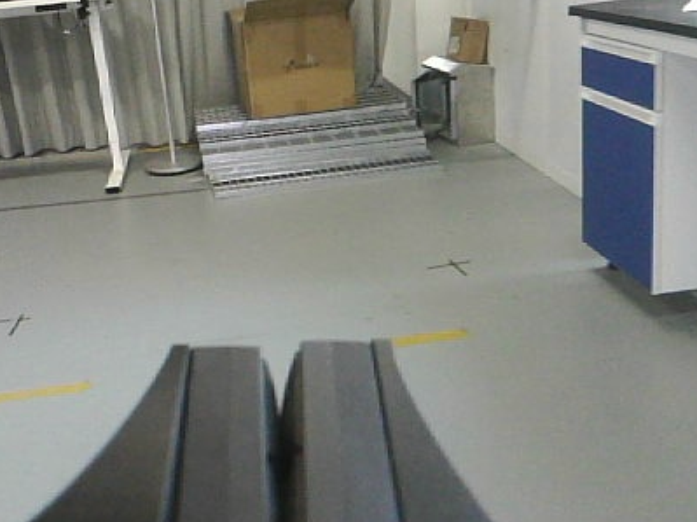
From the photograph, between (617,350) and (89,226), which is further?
(89,226)

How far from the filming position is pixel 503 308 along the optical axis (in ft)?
7.789

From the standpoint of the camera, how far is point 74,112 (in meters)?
4.164

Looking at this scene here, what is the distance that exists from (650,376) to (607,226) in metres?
0.516

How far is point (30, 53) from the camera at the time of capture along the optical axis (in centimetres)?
401.5

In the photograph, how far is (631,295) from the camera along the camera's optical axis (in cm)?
241.7

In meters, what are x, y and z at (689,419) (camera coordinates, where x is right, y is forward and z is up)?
(0.685, 1.859, -0.317)

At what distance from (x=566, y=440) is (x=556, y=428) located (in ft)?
0.150

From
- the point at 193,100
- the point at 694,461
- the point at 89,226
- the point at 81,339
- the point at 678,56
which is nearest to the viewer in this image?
the point at 694,461

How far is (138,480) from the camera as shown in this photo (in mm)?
87

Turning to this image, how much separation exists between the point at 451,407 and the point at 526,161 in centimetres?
196.6

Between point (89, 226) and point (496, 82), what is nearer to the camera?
point (89, 226)

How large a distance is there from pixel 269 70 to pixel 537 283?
5.733 feet

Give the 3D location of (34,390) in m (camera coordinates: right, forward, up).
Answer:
(-0.761, 2.080, -0.314)

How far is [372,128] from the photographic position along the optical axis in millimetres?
3817

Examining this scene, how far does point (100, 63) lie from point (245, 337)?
194.5 centimetres

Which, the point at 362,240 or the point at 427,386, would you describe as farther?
the point at 362,240

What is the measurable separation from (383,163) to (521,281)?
51.66 inches

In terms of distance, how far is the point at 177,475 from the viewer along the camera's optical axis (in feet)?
0.290

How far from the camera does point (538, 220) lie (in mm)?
3004

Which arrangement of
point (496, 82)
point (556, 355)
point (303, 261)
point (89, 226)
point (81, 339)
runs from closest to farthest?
point (556, 355) → point (81, 339) → point (303, 261) → point (89, 226) → point (496, 82)

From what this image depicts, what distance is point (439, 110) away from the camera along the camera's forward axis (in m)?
4.087

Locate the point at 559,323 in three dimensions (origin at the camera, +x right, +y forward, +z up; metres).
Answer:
(0.535, 2.280, -0.156)
